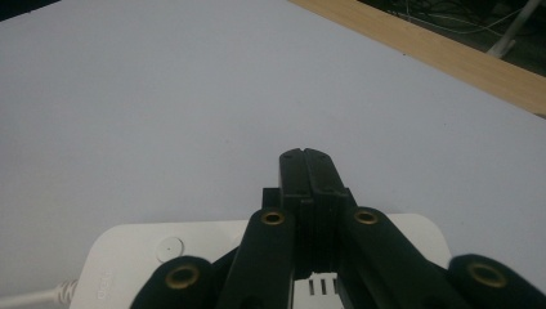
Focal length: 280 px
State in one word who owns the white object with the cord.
Unknown
What distance is there between the strip at (129, 256) and the spot at pixel (113, 232)?
around 1.9 cm
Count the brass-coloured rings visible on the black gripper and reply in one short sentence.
There are four brass-coloured rings.
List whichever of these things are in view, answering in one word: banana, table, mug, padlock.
Table
